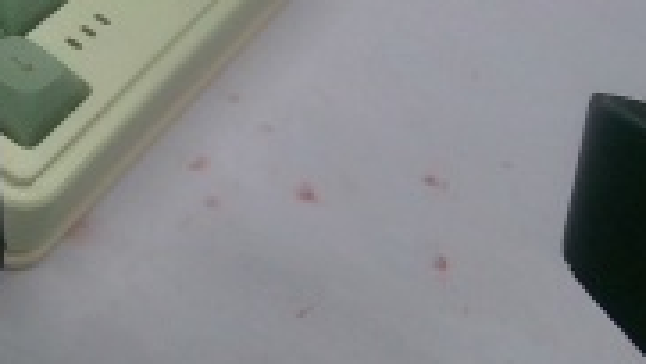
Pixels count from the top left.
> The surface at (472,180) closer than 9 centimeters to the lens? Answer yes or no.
no
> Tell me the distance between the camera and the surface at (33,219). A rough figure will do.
14 centimeters
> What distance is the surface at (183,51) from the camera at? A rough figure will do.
17 centimeters
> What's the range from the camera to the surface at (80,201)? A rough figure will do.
15 centimeters
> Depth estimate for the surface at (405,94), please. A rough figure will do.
23 centimeters
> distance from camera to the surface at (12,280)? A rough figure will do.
14 centimeters
